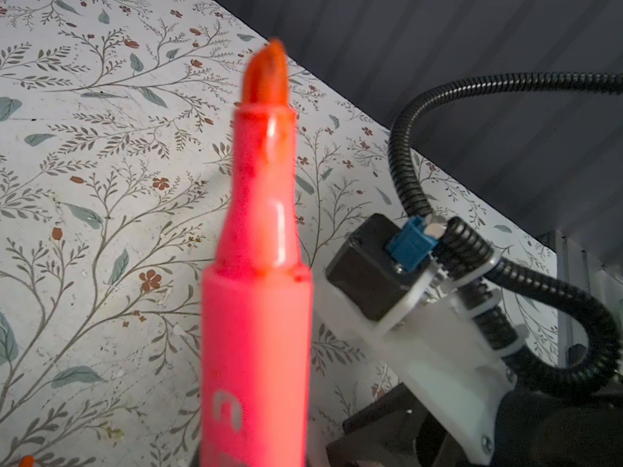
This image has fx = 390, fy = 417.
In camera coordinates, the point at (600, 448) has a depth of 145 millimeters.
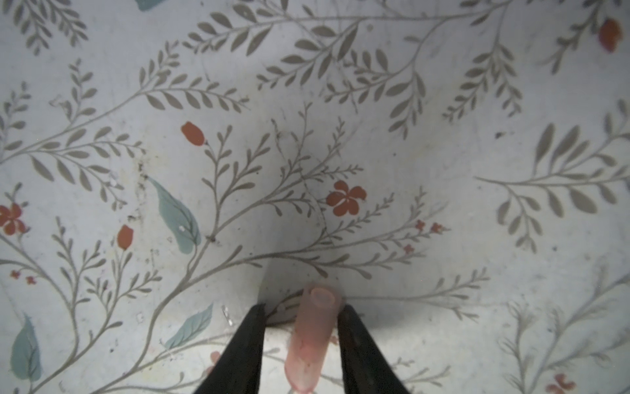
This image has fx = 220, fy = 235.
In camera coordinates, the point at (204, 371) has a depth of 101 millimeters.
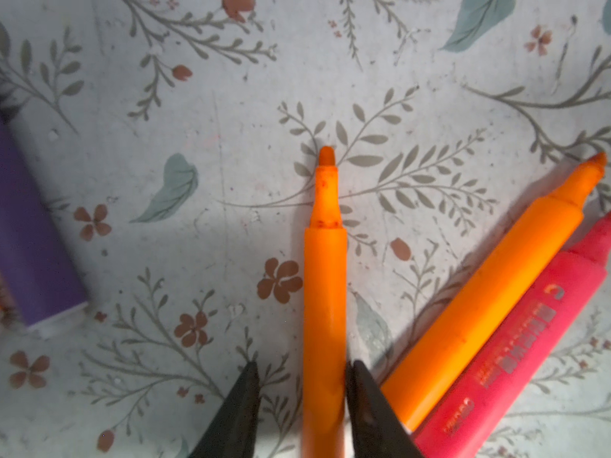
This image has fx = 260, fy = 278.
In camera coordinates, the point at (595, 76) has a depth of 103 millimeters.
